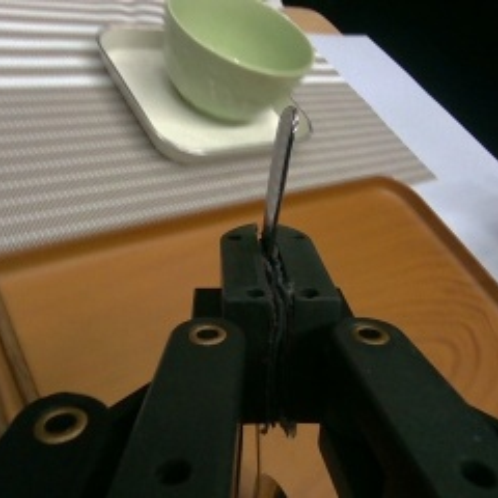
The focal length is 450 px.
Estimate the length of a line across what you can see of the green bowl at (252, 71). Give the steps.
Actual size ~ 11.3 cm
Opposite edges: (167, 61), (312, 61)
Size in pixels = 312 - 167 = 145 px
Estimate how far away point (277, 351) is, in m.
0.08
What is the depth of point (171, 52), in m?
0.33
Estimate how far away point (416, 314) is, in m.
0.31
